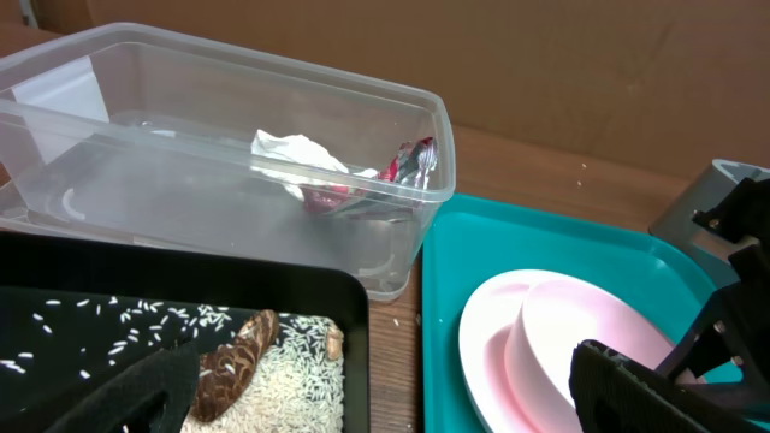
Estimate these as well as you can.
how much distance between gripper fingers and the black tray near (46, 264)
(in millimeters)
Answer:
roughly 253 mm
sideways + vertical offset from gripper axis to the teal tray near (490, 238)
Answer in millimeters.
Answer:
right: 105 mm; down: 120 mm
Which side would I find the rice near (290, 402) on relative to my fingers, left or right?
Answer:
left
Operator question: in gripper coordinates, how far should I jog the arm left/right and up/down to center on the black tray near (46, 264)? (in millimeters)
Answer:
left: 209 mm; down: 58 mm
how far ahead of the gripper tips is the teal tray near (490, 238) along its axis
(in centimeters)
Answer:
roughly 27.4 cm
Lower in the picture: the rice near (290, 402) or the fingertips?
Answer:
the rice near (290, 402)
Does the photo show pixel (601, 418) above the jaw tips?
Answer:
no
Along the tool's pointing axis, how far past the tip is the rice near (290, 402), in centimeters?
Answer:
roughly 8.4 cm
